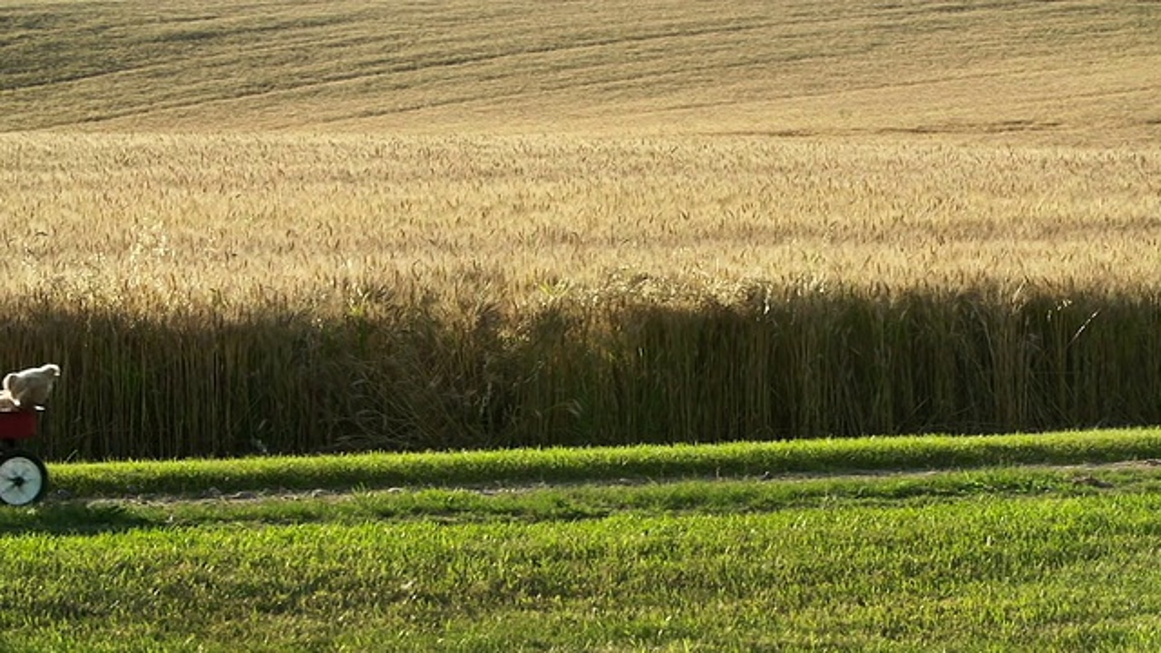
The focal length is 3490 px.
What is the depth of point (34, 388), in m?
16.328
